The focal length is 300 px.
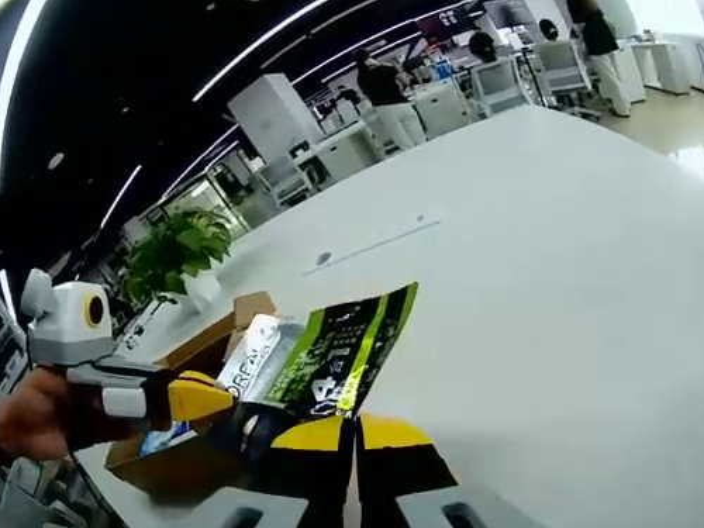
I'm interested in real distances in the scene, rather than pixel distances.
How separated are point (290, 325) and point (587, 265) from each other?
0.988ft

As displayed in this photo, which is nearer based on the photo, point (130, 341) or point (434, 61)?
point (130, 341)

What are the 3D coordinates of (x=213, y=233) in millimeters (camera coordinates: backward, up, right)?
(-792, 95, -400)

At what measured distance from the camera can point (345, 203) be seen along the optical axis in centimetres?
82.9

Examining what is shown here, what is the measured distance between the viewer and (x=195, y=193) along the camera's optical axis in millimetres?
5683

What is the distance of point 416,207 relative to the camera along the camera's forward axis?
0.567 m

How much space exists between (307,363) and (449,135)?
92.4 centimetres

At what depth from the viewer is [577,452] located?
127 millimetres

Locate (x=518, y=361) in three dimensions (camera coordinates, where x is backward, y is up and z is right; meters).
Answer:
(-0.216, -0.081, 0.144)

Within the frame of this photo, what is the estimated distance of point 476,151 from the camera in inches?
25.72

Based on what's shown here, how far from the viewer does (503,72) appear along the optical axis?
1.824m

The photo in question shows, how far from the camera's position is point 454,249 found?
39.5 centimetres

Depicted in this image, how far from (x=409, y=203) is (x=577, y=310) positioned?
0.429m

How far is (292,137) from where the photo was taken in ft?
16.883

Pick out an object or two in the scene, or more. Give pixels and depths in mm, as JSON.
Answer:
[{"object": "potted green plant", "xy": [180, 249], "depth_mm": 703}, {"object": "box", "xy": [187, 447], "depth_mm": 223}]

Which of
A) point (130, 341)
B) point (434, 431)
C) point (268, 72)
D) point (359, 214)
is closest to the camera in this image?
point (434, 431)

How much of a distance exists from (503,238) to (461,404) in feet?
0.763

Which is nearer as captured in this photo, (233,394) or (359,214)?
(233,394)
